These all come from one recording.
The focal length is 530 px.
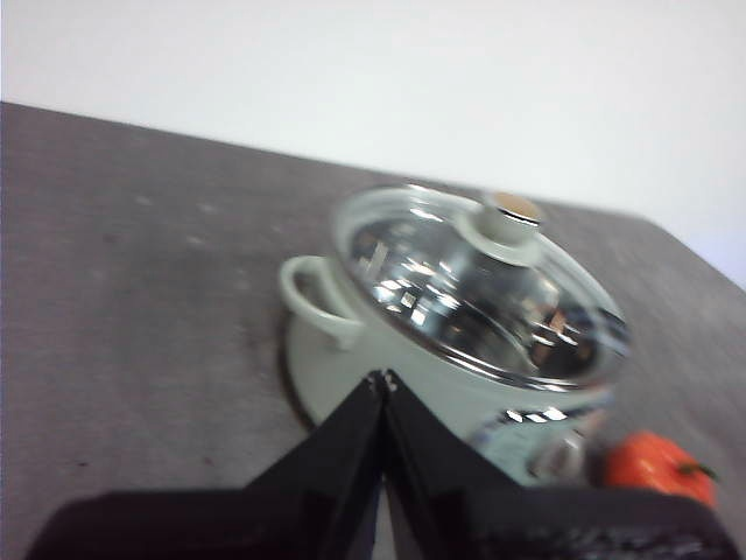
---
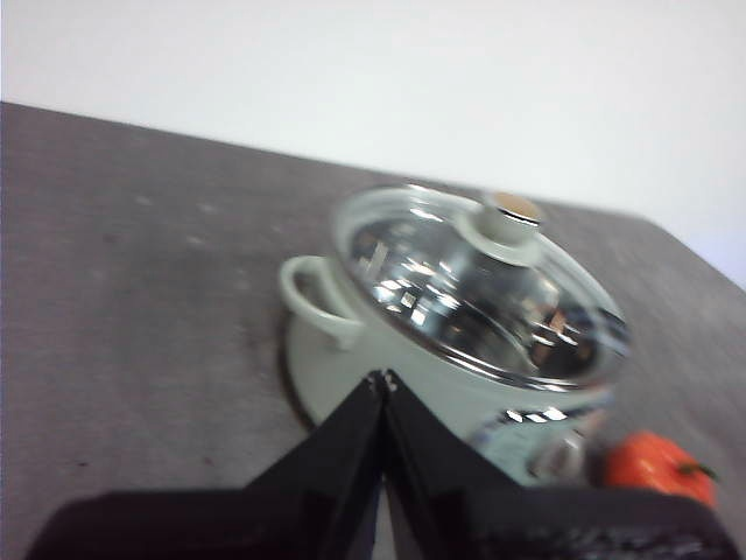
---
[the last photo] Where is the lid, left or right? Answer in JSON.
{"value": "right"}
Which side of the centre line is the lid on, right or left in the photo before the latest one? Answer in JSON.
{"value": "right"}
